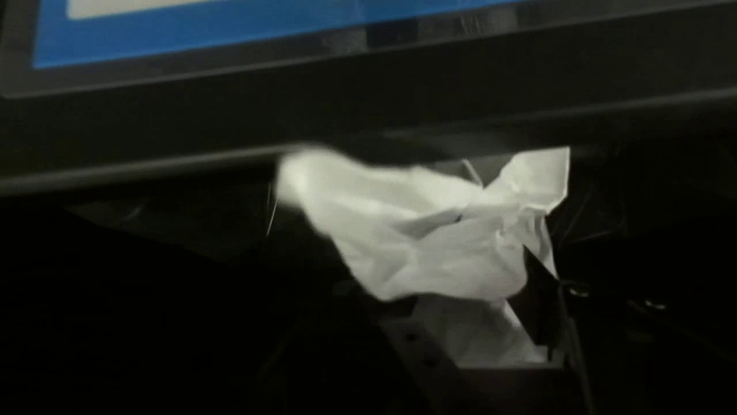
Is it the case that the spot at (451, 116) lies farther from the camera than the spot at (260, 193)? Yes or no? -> no
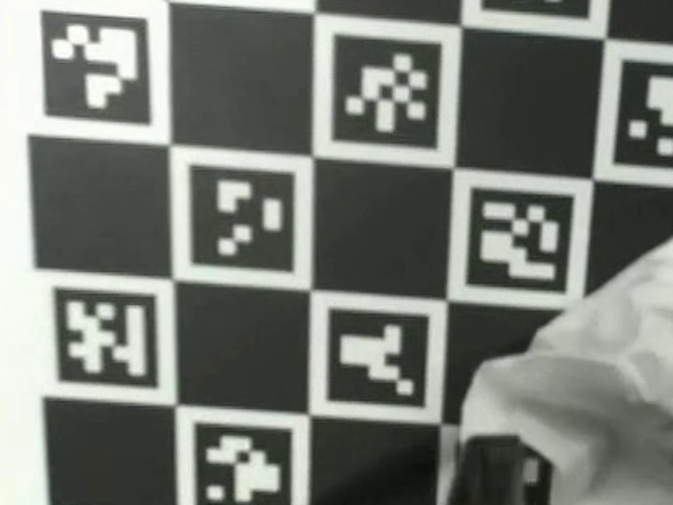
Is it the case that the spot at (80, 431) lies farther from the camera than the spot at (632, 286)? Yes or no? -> yes
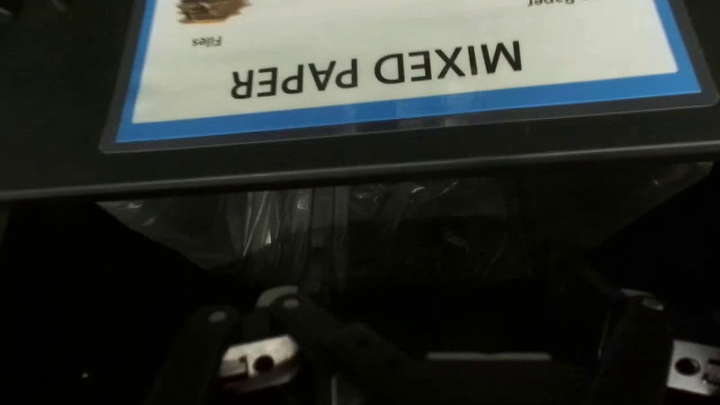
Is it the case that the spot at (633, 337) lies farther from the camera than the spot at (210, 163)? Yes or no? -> no
